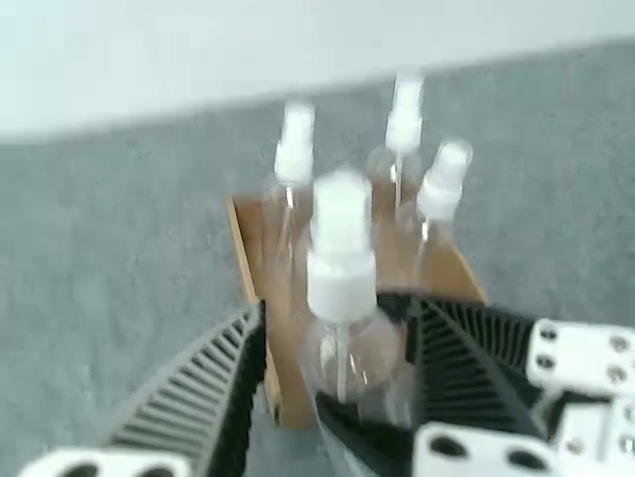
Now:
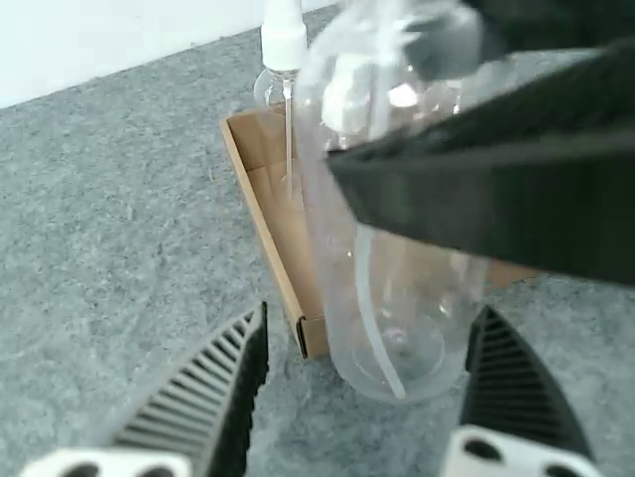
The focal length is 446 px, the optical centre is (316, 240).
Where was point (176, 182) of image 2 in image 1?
[177, 242]
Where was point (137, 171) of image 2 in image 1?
[143, 226]
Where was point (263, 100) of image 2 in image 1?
[268, 194]
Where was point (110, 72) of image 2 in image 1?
[125, 124]
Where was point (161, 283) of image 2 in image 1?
[157, 336]
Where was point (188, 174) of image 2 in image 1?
[189, 235]
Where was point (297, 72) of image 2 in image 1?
[301, 182]
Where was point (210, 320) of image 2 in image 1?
hidden
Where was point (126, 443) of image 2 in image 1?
on the gripper
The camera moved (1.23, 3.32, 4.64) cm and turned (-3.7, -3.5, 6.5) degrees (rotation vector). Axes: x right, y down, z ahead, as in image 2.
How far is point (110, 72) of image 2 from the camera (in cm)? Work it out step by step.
In image 1: (125, 124)
Lens distortion: small
Without the rotation = (125, 124) rotated by (3.7, 3.5, -6.5) degrees = (140, 117)
Shift in y = 117 − 72 = 45 px
Pixels from centre = 117 − 240 = -123 px
Depth = (focal length × move down − pixels from centre × move ahead) / shift = (446 × 3.32 − (-123) × 4.64) / 45 = (1480.72 − (-570.72)) / 45 = 2051.44 / 45 = 45.6 cm
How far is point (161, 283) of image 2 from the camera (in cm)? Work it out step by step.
In image 1: (157, 336)
Lens distortion: small
Without the rotation = (157, 336) rotated by (3.7, 3.5, -6.5) degrees = (199, 320)
Shift in x = 199 − 161 = 38 px
Pixels from centre = 199 − 316 = -117 px
Depth = (focal length × move right − pixels from centre × move ahead) / shift = (446 × 1.23 − (-117) × 4.64) / 38 = (548.58 − (-542.88)) / 38 = 1091.46 / 38 = 28.7 cm
